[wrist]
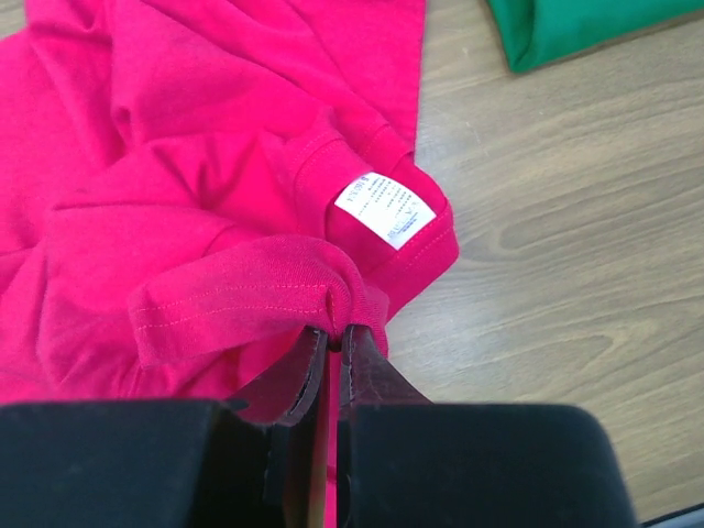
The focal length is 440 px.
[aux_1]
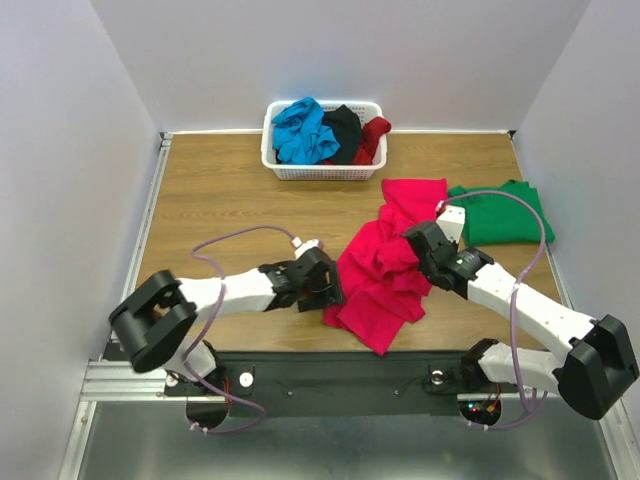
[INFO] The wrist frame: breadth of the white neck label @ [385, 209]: 0.025 meters
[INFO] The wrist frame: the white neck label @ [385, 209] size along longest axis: 0.037 meters
